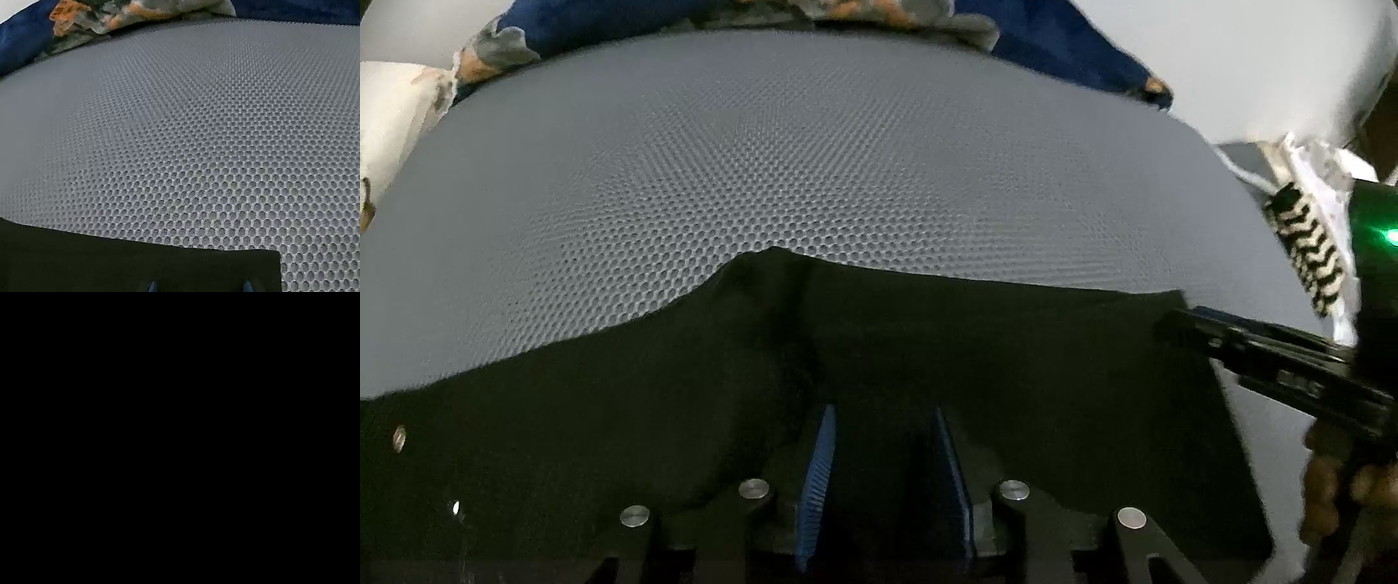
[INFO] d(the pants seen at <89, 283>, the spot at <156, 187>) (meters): 0.080
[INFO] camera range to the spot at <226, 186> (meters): 0.176
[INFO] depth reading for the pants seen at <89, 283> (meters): 0.135
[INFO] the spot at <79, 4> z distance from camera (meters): 0.383
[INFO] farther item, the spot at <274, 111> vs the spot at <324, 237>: spot at <274, 111>
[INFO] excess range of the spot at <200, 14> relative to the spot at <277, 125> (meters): 0.177
